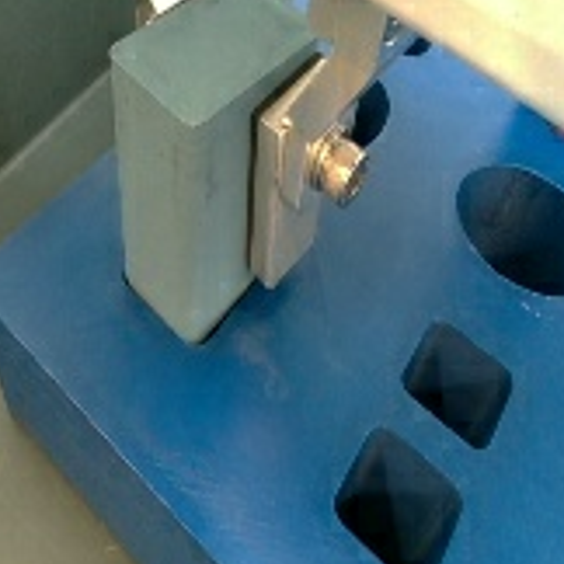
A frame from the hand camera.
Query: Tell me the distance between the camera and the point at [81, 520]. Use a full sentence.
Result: From the lens, the point at [81, 520] is about 6.1 inches away.
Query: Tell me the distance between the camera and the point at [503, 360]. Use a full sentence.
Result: From the lens, the point at [503, 360] is about 5.8 inches away.
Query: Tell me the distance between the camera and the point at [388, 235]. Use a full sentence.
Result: From the lens, the point at [388, 235] is about 6.4 inches away.
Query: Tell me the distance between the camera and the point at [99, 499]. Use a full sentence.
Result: From the lens, the point at [99, 499] is about 5.7 inches away.
